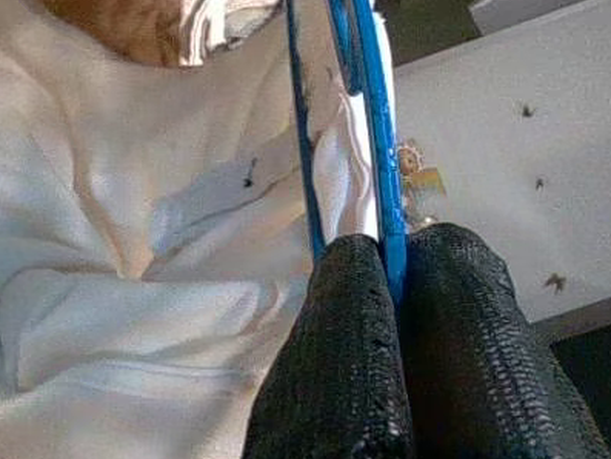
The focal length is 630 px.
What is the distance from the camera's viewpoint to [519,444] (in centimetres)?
5.7

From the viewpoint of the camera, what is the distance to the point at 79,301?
0.20 meters

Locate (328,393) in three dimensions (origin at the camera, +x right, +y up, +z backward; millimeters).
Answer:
(2, -16, -62)

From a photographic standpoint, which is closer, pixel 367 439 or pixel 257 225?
pixel 367 439

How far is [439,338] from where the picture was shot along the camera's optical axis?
7.0 centimetres

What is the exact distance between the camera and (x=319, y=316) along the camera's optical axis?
7.1cm

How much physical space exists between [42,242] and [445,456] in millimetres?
217

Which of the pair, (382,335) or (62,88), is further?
(62,88)

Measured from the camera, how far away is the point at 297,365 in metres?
0.07

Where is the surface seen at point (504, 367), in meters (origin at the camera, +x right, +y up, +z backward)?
(0.020, -0.014, -0.063)

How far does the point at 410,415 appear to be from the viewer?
0.206ft

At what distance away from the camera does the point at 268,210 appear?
0.581ft

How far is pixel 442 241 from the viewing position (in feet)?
0.28

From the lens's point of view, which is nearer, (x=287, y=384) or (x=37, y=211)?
(x=287, y=384)

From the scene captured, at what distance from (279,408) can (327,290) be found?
15mm

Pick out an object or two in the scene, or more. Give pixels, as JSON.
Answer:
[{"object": "blue hanger", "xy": [348, 26]}]
